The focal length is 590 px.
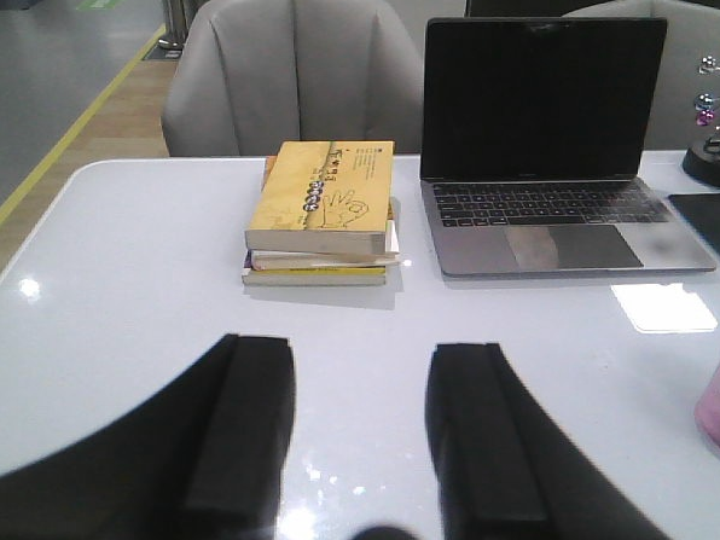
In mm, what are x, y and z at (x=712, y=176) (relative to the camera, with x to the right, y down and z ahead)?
(480, -127, 805)

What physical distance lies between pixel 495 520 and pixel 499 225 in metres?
0.661

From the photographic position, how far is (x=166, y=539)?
0.239 feet

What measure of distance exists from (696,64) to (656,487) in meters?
0.838

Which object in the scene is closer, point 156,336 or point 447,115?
point 156,336

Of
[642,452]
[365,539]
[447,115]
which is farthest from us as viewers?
[447,115]

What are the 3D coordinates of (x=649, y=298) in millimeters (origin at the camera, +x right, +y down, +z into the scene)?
(300, 30, 617)

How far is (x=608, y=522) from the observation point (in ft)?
0.232

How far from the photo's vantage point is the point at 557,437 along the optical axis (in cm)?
8.8

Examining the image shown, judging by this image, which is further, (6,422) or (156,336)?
(156,336)

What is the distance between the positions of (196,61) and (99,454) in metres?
1.028

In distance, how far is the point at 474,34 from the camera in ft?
2.326

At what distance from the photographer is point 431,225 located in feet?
2.329

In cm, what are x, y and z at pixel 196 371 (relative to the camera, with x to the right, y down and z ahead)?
(-2.7, 1.7, 10.0)

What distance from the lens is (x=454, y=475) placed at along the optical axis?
0.277ft

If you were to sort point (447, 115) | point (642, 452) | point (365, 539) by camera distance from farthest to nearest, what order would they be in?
point (447, 115), point (642, 452), point (365, 539)

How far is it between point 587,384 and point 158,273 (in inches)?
17.55

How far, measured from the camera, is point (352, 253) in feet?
2.011

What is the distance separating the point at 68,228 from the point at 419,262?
0.418 meters

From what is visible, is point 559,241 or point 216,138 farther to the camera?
point 216,138

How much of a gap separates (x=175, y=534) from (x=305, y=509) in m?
0.385

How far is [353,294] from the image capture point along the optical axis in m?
0.623

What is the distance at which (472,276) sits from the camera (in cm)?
64.0
